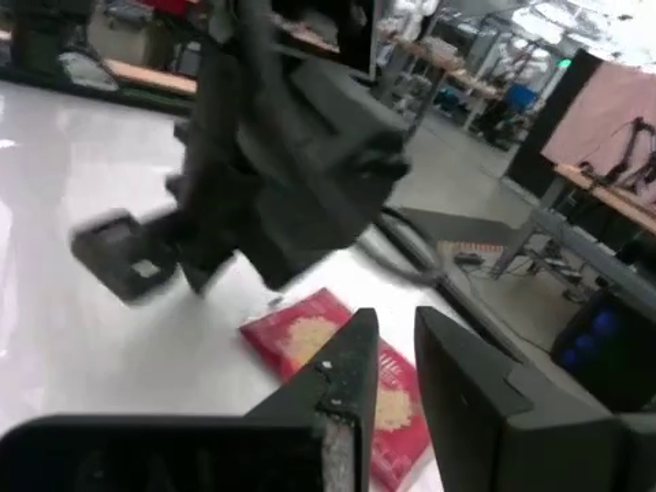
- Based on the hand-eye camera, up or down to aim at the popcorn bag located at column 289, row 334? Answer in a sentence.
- To aim directly at the popcorn bag, the end effector must shift, in its own camera frame, down.
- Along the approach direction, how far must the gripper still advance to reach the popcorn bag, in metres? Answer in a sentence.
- Projected onto the approach axis, the distance from the fingertips to the popcorn bag comes to 0.208 m.
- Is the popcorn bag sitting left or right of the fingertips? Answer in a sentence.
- From the hand's current position, the popcorn bag is to the left.
